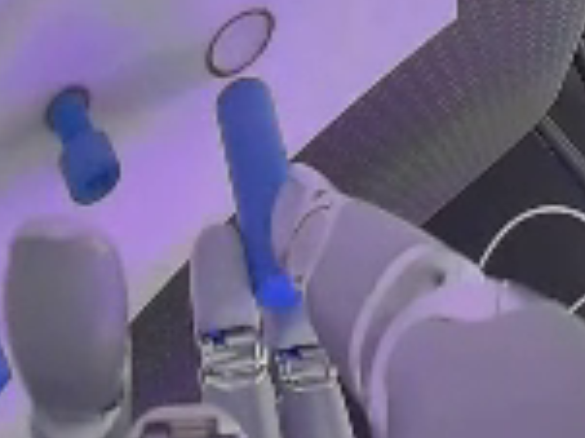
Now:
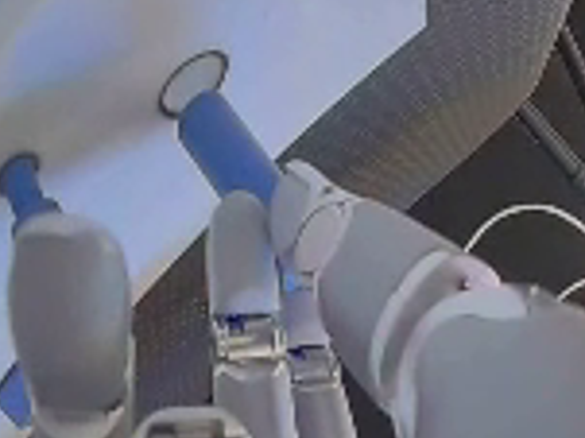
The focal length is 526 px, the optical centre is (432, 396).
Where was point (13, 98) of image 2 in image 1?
[74, 25]
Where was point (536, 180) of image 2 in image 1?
[557, 188]
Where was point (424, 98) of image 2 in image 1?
[450, 97]
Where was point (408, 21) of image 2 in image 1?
[439, 12]
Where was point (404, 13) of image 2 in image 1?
[437, 3]
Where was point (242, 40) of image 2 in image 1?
[287, 4]
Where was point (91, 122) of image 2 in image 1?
[143, 66]
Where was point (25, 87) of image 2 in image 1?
[86, 15]
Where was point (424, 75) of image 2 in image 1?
[451, 72]
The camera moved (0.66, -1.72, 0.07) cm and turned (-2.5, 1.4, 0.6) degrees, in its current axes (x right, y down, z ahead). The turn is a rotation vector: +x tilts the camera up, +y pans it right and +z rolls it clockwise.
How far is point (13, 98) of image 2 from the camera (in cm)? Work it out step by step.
Same point in image 1: (74, 25)
Lens distortion: too large to triangulate
Depth ~ 8.0 cm
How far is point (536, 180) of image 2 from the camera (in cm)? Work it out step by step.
Same point in image 1: (557, 188)
Lens distortion: too large to triangulate
Depth ~ 64.3 cm
